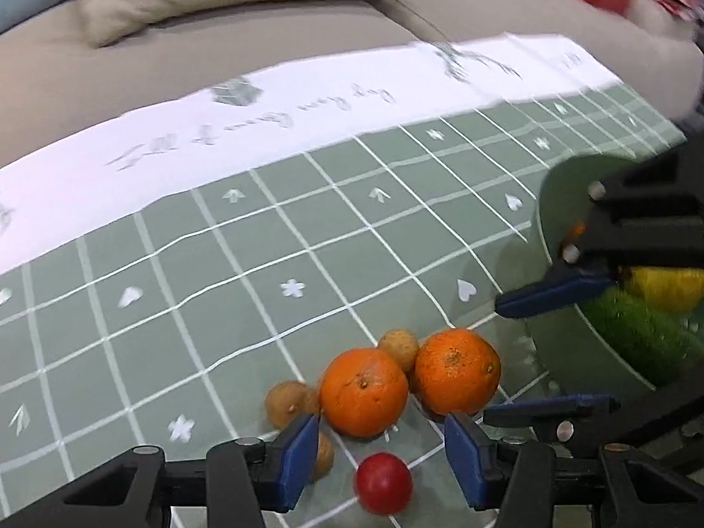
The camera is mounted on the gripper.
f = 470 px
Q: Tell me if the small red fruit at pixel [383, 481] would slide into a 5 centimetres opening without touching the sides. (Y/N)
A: Y.
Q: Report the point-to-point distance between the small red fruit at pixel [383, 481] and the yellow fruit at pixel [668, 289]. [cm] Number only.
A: 21.5
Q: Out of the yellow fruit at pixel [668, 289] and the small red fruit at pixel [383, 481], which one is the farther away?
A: yellow fruit
